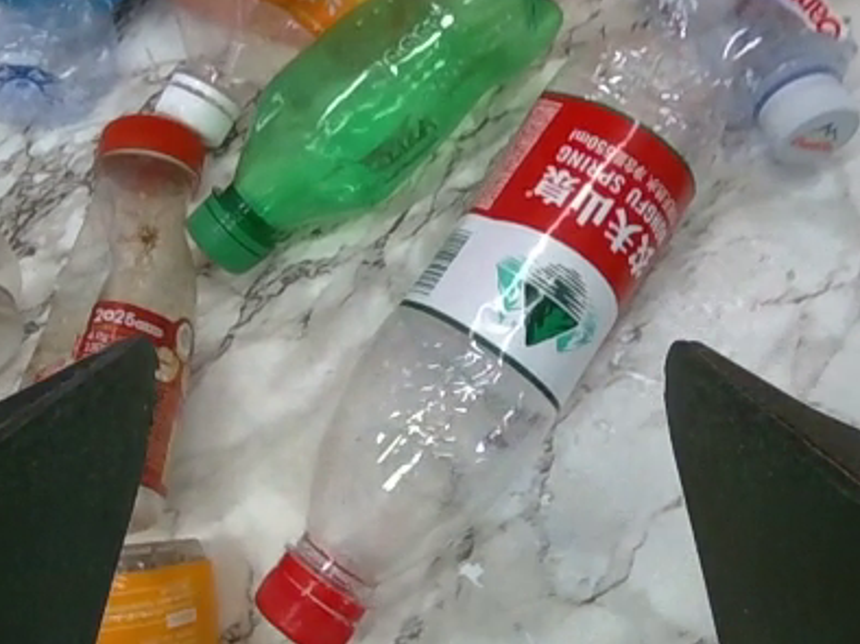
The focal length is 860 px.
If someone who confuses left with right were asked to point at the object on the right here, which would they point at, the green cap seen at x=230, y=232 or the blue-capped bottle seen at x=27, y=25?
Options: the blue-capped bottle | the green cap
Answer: the blue-capped bottle
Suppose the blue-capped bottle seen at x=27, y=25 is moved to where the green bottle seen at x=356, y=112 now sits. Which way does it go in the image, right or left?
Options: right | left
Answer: right
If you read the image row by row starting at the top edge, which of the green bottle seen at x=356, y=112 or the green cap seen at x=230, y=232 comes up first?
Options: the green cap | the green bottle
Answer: the green bottle
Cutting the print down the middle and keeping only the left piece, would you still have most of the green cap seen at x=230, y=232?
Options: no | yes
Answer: yes
